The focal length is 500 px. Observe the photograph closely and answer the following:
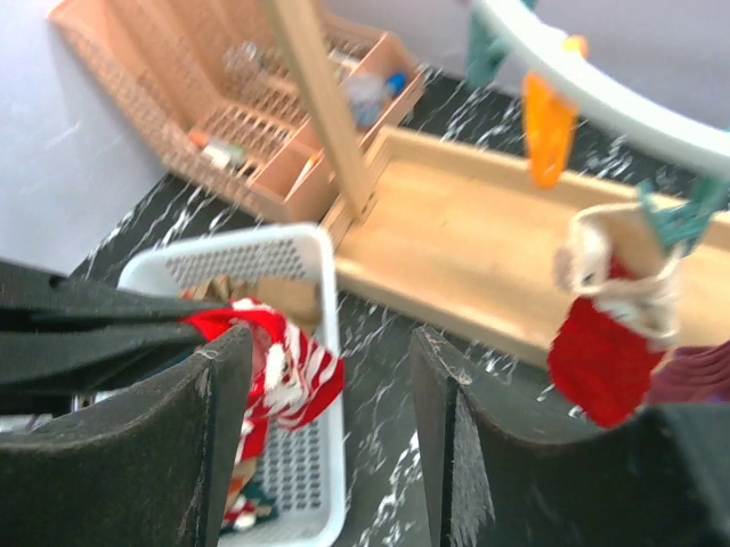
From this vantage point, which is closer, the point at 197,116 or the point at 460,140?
the point at 460,140

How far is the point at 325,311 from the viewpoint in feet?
1.72

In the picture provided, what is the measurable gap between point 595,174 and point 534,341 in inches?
11.39

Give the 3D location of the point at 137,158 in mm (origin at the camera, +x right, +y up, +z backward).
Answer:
(-371, 187, -794)

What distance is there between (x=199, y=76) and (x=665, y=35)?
0.63 m

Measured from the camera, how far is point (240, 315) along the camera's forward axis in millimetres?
245

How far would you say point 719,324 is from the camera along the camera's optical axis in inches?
21.66

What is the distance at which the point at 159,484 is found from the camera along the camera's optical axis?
75 mm

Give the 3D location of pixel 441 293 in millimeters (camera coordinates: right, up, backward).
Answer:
(95, -25, -621)

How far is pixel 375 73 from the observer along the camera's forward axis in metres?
0.75

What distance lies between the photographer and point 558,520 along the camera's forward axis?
53 mm

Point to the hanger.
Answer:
(646,114)

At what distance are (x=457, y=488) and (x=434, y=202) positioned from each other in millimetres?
625

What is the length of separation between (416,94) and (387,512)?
0.60 m

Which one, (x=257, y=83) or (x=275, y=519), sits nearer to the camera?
(x=275, y=519)

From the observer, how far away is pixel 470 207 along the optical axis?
0.68 metres

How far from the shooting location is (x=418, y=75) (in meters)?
0.77

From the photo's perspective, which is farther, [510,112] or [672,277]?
[510,112]
